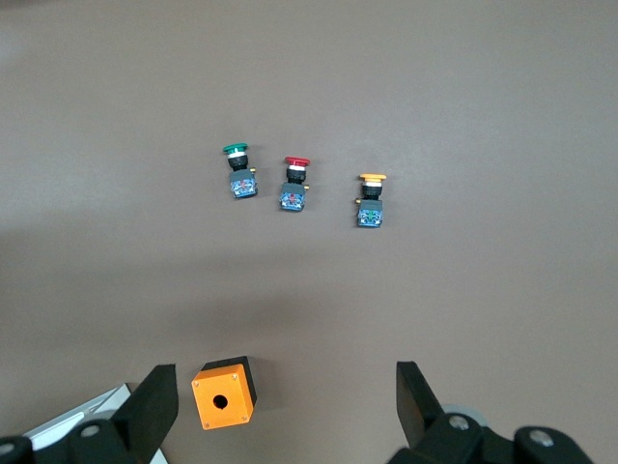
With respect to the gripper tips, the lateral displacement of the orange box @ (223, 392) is 5 inches to the left.
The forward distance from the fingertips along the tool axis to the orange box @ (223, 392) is 14 inches.
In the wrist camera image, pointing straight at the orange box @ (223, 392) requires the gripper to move down.
